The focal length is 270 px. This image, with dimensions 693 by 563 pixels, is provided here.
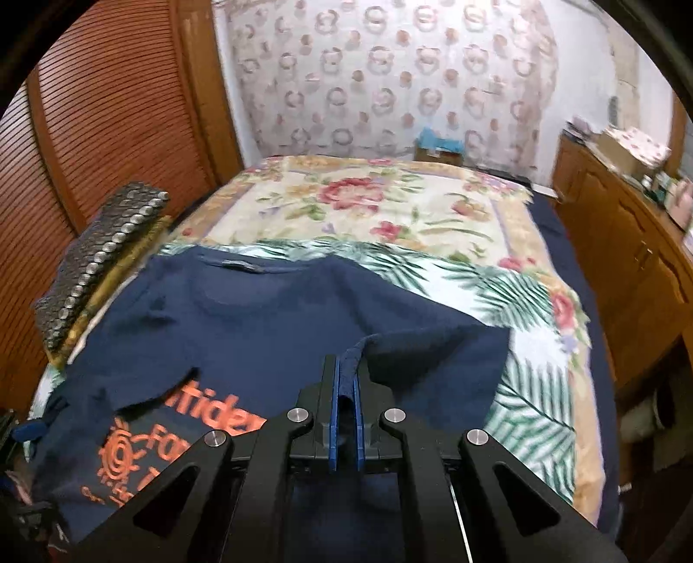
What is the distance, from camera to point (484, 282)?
25.9cm

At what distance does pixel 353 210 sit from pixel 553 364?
0.780m

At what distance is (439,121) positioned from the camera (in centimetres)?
144.6

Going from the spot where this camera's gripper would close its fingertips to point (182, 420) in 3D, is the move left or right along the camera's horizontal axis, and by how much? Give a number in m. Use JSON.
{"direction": "left", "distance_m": 0.139}

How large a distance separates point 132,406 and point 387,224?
77.3cm

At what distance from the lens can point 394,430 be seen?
74 millimetres

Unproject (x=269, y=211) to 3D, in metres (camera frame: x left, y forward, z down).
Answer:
(0.277, 0.906, -0.306)

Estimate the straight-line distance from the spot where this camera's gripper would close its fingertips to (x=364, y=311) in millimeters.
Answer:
108

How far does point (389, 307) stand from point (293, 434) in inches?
6.70

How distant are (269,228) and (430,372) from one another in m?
0.762

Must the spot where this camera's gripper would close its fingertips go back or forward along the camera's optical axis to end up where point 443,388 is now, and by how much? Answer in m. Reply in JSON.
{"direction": "forward", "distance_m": 0.051}

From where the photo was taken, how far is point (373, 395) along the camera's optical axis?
9.2cm

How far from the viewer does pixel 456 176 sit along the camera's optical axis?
1036 mm

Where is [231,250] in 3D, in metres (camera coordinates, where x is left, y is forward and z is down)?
(0.155, 0.337, -0.062)

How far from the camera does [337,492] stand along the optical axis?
13.8cm

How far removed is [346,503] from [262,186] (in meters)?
1.154

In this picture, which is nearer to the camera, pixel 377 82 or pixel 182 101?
pixel 182 101

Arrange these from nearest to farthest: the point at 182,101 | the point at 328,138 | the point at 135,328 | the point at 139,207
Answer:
the point at 135,328
the point at 139,207
the point at 182,101
the point at 328,138

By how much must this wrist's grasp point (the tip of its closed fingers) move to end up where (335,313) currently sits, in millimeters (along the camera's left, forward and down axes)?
(11, 113, -22)

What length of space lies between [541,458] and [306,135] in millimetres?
2162

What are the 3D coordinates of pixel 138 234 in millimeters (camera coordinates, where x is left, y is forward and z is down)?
(293, 290, -89)

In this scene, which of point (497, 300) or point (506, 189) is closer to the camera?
point (497, 300)

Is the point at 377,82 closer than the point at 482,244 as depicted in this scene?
No

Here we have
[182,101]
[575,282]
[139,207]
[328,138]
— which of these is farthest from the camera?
[328,138]

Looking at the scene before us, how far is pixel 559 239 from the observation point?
73.3 centimetres

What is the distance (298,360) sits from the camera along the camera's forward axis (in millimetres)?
216

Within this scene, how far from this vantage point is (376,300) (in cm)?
23.8
